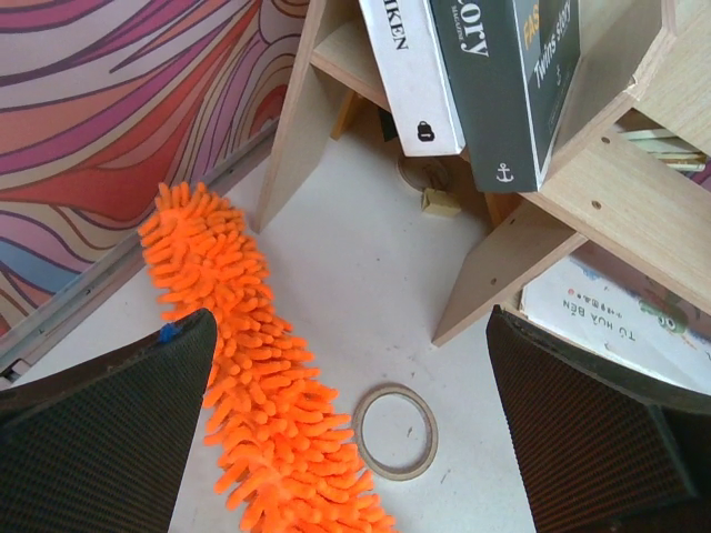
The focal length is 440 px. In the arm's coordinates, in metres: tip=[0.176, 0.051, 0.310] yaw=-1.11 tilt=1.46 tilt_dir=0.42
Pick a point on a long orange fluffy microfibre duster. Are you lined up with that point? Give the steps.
Long orange fluffy microfibre duster: at (290, 461)
Spot straight below the gripper: (271, 419)
Error right in the image: about 0.014 m
Error up in the image: about -0.024 m
Image right, in the arm's axes = (cos(yaw), sin(yaw)) = (cos(-1.11), sin(-1.11)) = (0.445, -0.896)
Image up, in the arm's axes = (-sin(yaw), cos(yaw)) = (0.896, 0.445)
Move = error right * image right + error up * image up = 0.014 * (0.445, -0.896) + (-0.024) * (0.896, 0.445) = (-0.015, -0.023) m
New position = tip + move = (0.176, 0.051) + (-0.015, -0.023) = (0.161, 0.028) m
Length of the move = sqrt((-0.015)^2 + (-0.023)^2) = 0.027 m
Lined up (within 0.02 m)? 0.027 >= 0.02, so no
